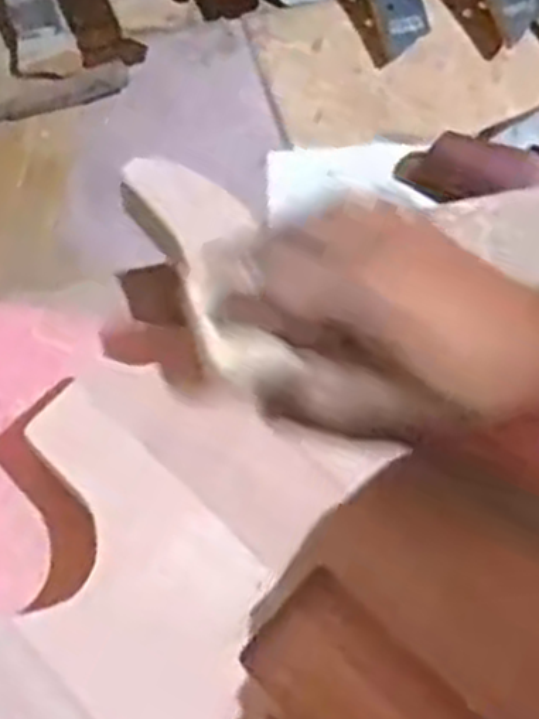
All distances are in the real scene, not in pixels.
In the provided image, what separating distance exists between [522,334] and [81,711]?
0.246 metres

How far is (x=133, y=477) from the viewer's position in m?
0.510

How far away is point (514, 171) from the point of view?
1.047 meters

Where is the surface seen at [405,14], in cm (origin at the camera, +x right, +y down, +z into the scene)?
(14.3, -36.0, 111.3)

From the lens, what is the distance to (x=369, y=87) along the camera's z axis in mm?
1104

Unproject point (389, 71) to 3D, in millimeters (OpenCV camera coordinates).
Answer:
(126, -299, 1113)

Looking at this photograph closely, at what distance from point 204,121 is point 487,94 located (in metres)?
0.297

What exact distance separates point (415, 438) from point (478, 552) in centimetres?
5.7

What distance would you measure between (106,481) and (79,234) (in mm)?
562

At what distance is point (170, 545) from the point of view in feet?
1.646

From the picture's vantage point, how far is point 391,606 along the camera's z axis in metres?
0.507

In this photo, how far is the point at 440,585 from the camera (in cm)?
51.5

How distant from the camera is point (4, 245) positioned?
1.020 metres

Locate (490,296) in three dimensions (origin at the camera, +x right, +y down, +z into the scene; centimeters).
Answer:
(9.6, -2.9, 48.6)

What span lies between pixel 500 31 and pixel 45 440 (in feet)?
2.599

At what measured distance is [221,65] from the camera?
1060 mm

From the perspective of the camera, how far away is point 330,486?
1.696ft
